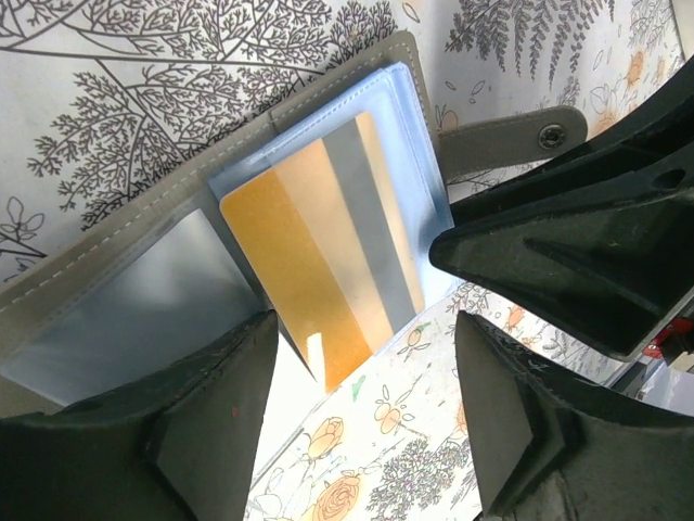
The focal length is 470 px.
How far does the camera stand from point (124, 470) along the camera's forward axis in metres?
0.062

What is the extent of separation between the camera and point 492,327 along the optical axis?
12.4 cm

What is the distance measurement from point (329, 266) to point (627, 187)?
95mm

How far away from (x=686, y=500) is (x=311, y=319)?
0.382 ft

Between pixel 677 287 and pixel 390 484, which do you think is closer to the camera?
pixel 677 287

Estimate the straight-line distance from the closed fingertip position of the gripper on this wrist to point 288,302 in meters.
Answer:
0.026

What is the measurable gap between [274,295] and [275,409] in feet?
0.170

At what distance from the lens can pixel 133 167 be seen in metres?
0.117

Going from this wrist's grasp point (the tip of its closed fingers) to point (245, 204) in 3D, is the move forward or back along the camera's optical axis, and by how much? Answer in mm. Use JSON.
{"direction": "back", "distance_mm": 23}

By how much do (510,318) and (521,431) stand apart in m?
0.190

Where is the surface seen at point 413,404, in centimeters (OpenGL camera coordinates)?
(3.3, -7.0, -22.6)

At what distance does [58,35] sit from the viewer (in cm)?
10.1

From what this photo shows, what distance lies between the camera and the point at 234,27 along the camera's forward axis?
12.3cm

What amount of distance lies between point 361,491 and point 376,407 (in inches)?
1.76

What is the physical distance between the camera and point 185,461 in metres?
0.082

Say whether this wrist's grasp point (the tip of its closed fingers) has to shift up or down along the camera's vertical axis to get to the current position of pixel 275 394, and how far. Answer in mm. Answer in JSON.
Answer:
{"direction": "down", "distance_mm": 27}

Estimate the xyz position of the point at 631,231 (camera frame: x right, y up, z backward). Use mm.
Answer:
(92, 9, -145)

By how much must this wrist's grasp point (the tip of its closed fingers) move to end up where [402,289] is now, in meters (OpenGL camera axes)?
(0.015, 0.009, -0.027)

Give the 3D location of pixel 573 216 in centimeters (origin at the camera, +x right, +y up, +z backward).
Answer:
(7.3, 1.4, -14.6)

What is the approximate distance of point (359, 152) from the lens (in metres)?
0.144

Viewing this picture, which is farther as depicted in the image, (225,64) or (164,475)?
(225,64)

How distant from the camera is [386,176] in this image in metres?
0.153

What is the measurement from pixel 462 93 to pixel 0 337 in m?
0.169

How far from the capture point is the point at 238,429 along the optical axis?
11.1cm

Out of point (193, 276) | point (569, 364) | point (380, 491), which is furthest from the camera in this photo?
point (569, 364)

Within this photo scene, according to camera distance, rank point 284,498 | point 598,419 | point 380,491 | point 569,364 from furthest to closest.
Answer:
point 569,364 > point 380,491 > point 284,498 > point 598,419
